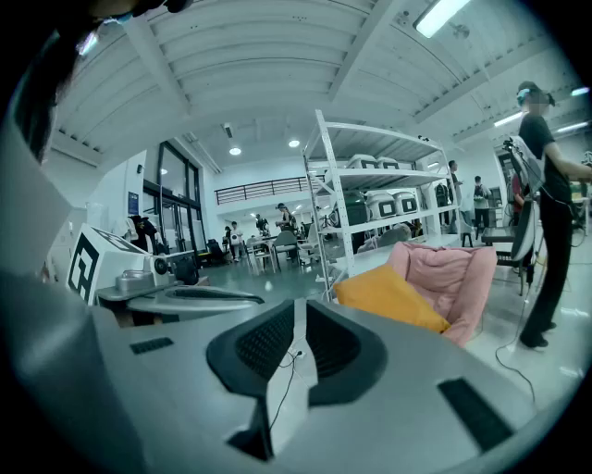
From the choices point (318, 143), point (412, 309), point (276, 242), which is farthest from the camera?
point (276, 242)

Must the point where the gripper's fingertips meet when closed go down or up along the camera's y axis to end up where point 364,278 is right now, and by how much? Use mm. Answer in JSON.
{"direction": "down", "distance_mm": 194}

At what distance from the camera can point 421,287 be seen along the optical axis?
2.026ft

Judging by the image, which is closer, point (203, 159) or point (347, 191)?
point (347, 191)

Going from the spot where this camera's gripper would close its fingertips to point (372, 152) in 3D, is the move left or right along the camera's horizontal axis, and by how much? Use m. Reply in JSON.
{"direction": "right", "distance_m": 0.892}

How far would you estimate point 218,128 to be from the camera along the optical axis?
3720 mm

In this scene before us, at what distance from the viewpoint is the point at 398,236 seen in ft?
5.756

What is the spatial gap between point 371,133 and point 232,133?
4.801m

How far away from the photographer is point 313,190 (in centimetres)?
145.9

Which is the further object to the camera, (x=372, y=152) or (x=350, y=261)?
(x=372, y=152)

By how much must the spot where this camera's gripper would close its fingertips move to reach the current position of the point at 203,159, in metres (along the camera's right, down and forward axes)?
(-4.176, -3.225, 4.742)

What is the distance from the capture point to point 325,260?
146.1cm

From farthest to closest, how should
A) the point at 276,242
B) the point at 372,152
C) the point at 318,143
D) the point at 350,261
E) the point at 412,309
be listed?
the point at 276,242, the point at 372,152, the point at 318,143, the point at 350,261, the point at 412,309

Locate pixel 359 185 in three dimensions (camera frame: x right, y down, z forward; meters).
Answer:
(0.660, -0.540, 1.454)

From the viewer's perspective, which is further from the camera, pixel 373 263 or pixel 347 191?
pixel 347 191

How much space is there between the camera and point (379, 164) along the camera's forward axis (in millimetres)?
1238

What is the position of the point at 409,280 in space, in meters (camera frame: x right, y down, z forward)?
(0.664, 0.284, 0.702)

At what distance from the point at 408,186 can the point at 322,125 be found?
174.4 centimetres

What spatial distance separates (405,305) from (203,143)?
6.728m

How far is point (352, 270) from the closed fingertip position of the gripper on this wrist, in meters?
0.926

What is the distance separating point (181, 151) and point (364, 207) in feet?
20.071

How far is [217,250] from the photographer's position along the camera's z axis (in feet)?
14.970

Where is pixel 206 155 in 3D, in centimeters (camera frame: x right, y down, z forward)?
(-387.6, -320.8, 468.1)

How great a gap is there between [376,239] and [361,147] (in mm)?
1190

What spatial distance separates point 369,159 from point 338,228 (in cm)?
75.7

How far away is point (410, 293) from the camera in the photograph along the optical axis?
1.641ft

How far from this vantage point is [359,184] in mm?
1405
